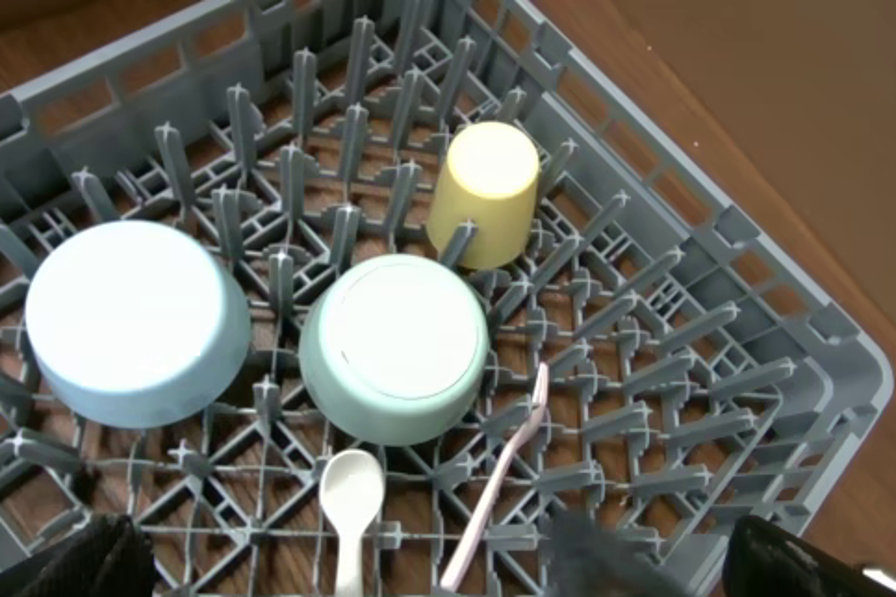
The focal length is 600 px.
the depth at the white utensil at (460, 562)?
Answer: ~0.371 m
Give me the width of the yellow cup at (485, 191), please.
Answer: ~0.064 m
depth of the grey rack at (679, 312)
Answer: ~0.487 m
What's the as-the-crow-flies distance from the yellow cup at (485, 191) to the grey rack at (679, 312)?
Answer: ~0.215 m
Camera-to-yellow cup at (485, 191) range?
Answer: ~0.368 m
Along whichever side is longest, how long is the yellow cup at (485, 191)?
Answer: ~0.099 m
